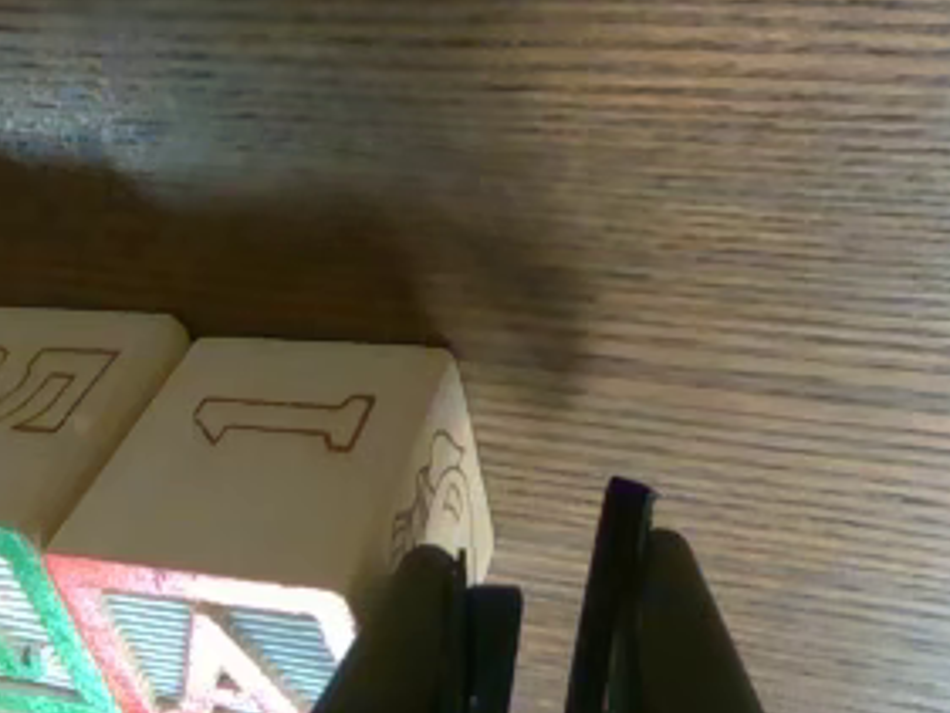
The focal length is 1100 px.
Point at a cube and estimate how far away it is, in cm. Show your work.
Pixel: (289, 474)
Edges: (102, 670), (450, 360)
Apparent size = sqrt((450 - 102)**2 + (670 - 360)**2) = 466 px
Actual size ~ 4.3 cm
Depth = focal length * actual size / apparent size = 1100 * 4.3 / 466 = 10.2 cm
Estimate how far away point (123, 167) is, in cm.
11.0
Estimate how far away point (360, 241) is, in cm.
10.7
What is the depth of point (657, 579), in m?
0.08
